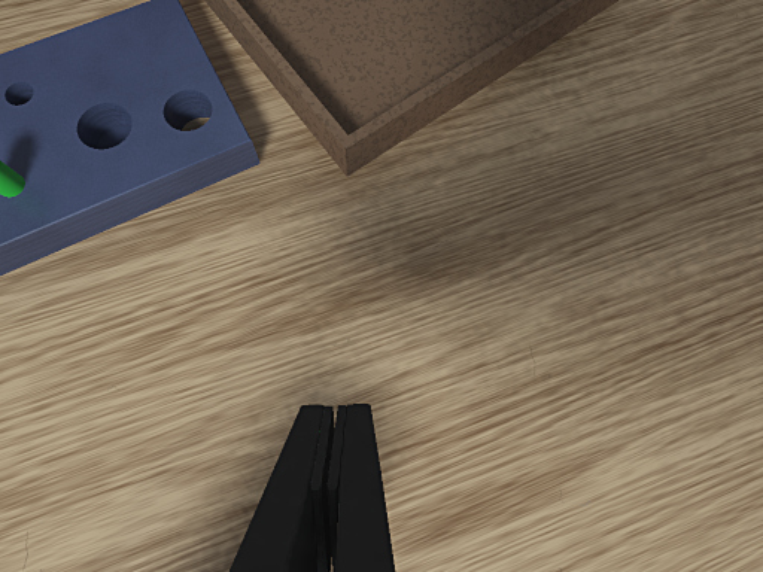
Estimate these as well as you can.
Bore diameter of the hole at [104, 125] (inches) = 0.8
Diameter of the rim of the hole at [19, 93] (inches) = 0.4
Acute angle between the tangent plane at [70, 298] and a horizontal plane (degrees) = 0
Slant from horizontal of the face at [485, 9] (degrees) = 0
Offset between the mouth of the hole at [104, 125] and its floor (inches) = 0.6
